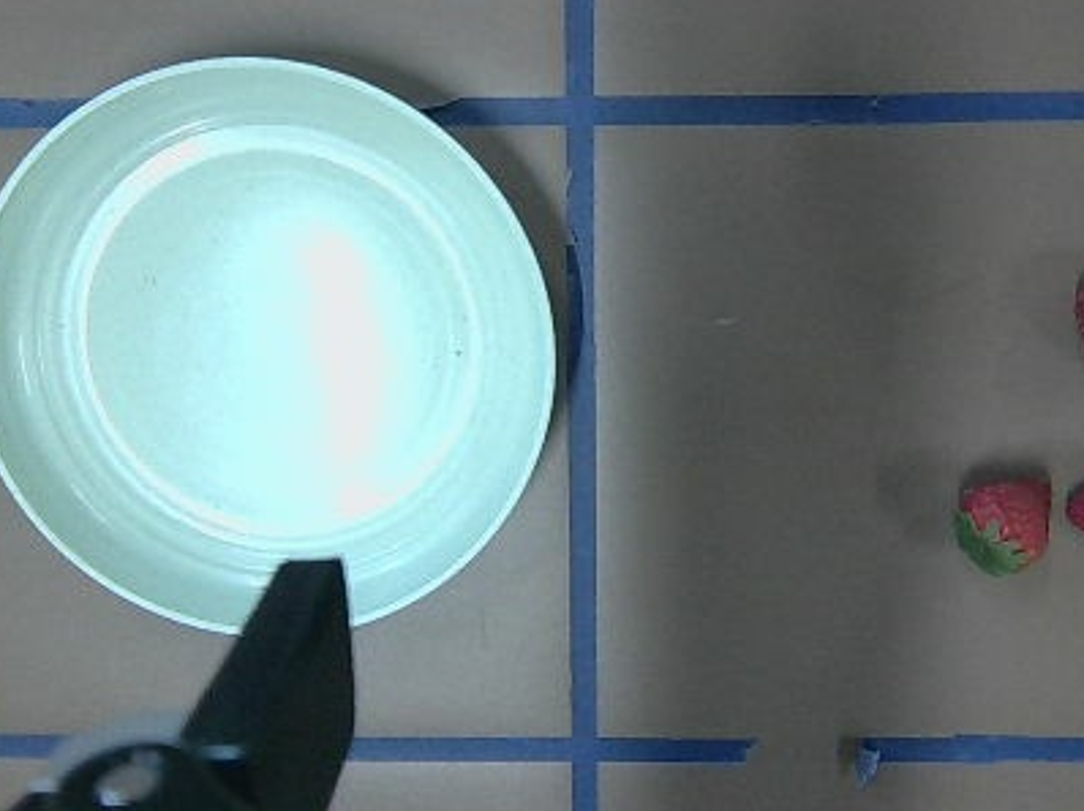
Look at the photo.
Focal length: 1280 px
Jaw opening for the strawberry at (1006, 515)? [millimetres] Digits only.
30
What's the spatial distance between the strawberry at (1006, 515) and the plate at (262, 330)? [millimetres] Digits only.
259
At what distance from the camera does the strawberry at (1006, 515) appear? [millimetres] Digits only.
424
